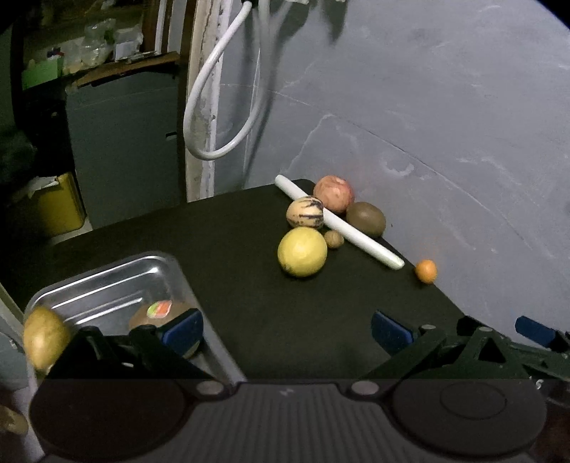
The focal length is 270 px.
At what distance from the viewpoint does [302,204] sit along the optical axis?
354 mm

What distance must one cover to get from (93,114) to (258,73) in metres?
0.57

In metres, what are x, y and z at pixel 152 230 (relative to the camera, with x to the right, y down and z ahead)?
(-0.183, -0.020, 0.325)

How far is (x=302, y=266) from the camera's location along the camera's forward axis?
0.943 feet

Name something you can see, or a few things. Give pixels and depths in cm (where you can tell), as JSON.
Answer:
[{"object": "yellow lemon", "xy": [302, 251], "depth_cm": 28.6}, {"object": "white tube", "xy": [338, 221], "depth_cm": 38.1}, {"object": "small orange", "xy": [426, 271], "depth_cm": 33.4}, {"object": "white hose", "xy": [191, 107], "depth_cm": 39.0}, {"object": "yellow box", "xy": [53, 207]}, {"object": "metal tray", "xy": [107, 281], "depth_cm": 24.7}]

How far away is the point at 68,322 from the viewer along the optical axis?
0.20m

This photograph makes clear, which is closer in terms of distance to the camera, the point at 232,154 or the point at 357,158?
the point at 357,158

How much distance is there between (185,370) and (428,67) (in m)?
0.39

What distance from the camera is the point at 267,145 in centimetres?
59.0

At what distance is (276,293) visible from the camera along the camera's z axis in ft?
0.96

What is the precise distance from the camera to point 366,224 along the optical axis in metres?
0.38

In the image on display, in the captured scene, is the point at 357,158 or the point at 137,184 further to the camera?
the point at 137,184

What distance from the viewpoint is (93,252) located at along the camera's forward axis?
0.27 m

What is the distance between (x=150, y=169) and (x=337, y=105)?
79.3 centimetres

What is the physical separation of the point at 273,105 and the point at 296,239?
38.2 cm

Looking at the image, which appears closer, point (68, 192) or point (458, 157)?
point (458, 157)

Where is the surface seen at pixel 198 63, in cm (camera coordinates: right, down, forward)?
(-20.0, -40.2, 46.0)

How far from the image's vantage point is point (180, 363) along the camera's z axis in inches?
2.92
